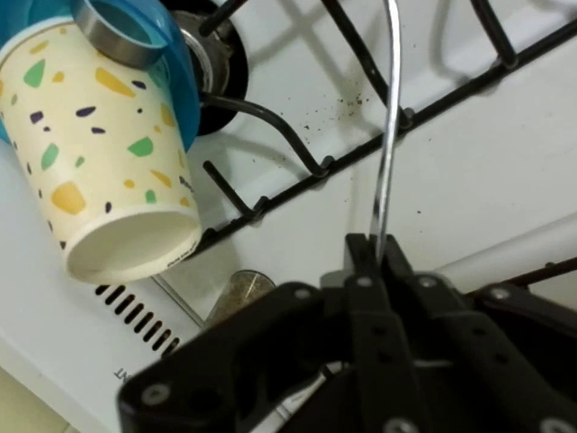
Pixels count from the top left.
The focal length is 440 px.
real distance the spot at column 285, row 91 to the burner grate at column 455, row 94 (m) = 0.107
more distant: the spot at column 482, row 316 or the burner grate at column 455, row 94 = burner grate at column 455, row 94
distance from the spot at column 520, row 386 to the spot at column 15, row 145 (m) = 0.214
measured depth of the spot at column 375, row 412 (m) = 0.072
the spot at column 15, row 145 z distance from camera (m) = 0.200
